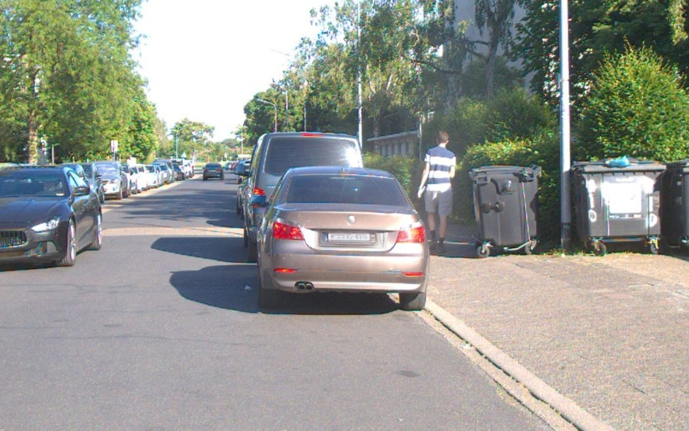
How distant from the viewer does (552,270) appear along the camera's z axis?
1395cm

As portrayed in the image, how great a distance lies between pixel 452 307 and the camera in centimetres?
1129

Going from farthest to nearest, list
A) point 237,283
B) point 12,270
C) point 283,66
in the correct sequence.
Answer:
1. point 283,66
2. point 12,270
3. point 237,283

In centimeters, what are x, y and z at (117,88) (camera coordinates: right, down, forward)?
(-1512, -804, 6897)

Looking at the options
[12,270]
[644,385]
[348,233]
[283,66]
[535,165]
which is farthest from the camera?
[283,66]

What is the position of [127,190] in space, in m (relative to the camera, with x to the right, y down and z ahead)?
(-9.81, -1.04, 46.89)

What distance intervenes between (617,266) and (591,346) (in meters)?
5.43

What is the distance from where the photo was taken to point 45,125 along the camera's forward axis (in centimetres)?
7572

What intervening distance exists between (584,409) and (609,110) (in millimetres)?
10373

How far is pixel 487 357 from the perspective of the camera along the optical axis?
8642mm

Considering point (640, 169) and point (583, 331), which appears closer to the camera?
point (583, 331)

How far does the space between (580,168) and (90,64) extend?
5779cm

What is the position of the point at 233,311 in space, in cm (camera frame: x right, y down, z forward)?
(-115, 95, 1090)

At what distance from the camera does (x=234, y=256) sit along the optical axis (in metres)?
17.1

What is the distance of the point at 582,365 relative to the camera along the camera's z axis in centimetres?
811

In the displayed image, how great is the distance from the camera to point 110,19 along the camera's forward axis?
235ft

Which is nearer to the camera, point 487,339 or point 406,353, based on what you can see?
point 406,353

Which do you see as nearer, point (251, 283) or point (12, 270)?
point (251, 283)

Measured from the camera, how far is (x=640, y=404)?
6829 mm

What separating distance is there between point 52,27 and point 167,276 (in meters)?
56.2

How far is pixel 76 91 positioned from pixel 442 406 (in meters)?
72.7

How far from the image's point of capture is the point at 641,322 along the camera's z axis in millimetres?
9719

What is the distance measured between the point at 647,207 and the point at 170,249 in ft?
26.4
